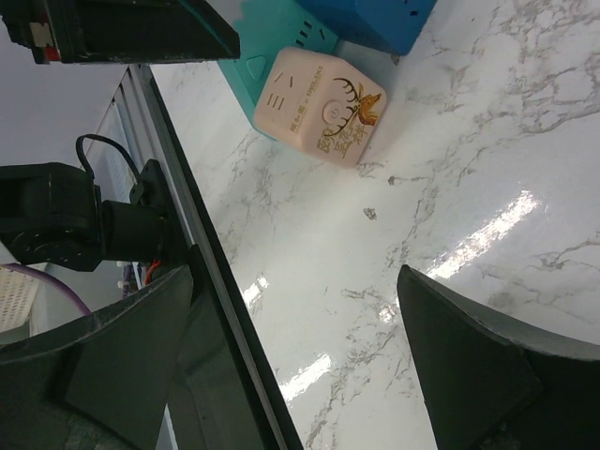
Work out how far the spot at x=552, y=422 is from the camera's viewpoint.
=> about 6.1 cm
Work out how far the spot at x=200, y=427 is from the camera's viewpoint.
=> about 32.9 cm
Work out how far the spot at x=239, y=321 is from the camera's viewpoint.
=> about 32.3 cm
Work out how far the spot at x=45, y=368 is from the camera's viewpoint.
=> about 6.5 cm
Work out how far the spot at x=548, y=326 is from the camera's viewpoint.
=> about 16.7 cm
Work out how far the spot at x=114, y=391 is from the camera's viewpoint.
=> about 8.8 cm
